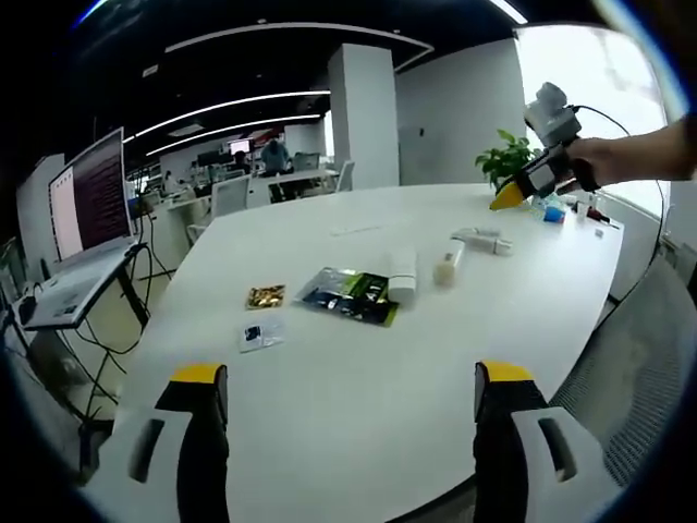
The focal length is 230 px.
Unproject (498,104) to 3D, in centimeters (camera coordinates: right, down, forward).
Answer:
(168.2, -183.1, 180.4)

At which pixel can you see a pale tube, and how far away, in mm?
(479, 242), 468 mm

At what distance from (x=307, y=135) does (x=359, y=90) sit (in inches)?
140.13

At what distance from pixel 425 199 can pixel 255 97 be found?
497.1 cm

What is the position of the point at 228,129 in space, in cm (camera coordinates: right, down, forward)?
(-324.5, -344.0, 461.0)

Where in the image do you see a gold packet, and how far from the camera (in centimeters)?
(264, 296), 36.9 centimeters

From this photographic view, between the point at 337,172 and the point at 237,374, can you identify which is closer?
the point at 237,374

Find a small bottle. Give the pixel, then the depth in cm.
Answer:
(443, 270), 35.6 cm

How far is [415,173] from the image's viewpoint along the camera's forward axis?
11.584 feet

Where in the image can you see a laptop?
(87, 206)

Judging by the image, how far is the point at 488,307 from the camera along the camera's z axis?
30.2cm

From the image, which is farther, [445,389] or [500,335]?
[500,335]

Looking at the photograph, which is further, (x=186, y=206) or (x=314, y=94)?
(x=314, y=94)

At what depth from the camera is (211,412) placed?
2.55 inches

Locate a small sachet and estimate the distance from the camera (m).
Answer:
[257, 336], 0.286 m

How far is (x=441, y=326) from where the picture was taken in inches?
11.12

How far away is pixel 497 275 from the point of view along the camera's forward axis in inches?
14.94

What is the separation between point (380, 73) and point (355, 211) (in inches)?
114.66

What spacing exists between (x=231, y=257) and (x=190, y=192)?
228.7 centimetres

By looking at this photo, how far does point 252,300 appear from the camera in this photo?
0.36 m

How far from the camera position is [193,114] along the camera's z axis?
136.43 inches

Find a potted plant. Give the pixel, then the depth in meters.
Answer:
(508,163), 0.792 meters

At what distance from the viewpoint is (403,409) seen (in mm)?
186
